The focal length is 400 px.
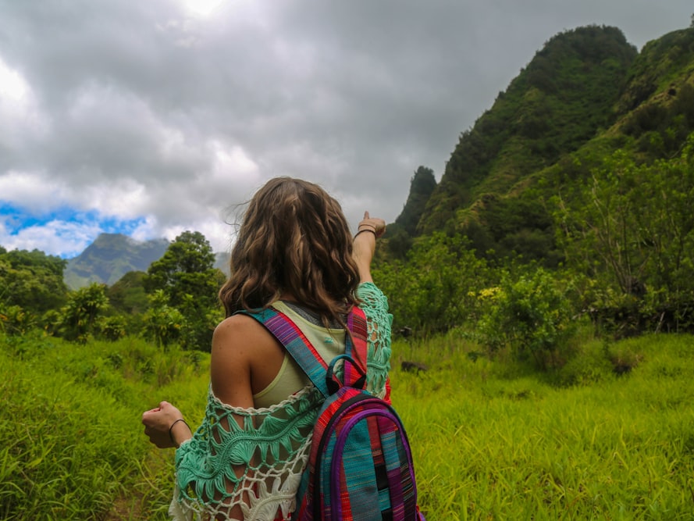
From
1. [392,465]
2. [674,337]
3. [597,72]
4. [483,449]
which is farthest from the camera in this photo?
[597,72]

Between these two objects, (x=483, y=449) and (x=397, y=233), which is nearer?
(x=483, y=449)

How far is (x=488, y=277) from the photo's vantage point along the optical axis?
9.49m

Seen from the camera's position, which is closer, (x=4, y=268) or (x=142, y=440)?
(x=142, y=440)

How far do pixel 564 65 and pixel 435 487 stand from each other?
69.7 metres

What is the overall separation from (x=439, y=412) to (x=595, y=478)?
1433 mm

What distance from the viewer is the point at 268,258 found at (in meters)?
1.03

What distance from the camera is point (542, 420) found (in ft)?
10.4

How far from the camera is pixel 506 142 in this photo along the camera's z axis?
49.8 meters

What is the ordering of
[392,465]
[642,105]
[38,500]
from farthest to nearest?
1. [642,105]
2. [38,500]
3. [392,465]

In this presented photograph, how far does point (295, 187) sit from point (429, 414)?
297 cm

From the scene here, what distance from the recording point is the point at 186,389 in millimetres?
4499

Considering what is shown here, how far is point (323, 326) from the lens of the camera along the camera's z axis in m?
1.00

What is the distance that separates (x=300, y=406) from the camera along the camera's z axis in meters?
0.95

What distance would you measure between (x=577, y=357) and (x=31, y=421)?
18.4ft

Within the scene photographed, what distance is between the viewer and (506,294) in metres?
5.45

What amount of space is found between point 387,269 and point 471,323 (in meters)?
2.36

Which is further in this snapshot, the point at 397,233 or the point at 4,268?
the point at 397,233

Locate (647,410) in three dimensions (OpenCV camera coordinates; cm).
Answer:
(252, 126, 344)

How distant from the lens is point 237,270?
1066 mm

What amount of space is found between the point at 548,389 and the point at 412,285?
4.02m

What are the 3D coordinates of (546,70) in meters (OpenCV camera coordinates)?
(27.64, -26.41, 56.56)

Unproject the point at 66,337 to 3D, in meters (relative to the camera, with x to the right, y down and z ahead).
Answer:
(-5.15, 1.41, 7.16)
